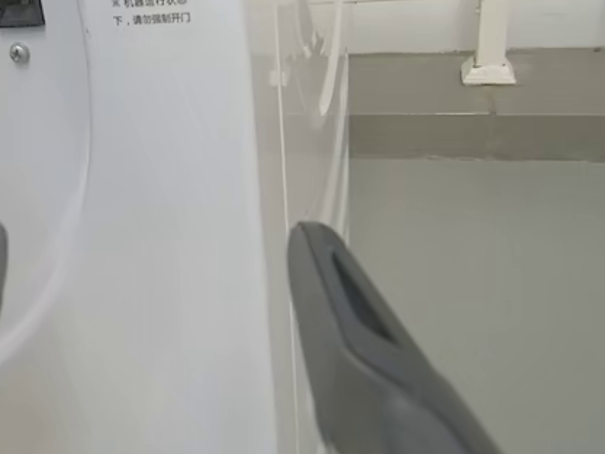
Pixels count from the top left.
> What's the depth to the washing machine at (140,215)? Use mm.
299 mm
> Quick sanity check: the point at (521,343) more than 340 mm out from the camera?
yep
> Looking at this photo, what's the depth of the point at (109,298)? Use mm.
325 mm
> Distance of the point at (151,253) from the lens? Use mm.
309 mm
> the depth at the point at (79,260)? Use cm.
31.7 cm
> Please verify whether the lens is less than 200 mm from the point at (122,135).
nope
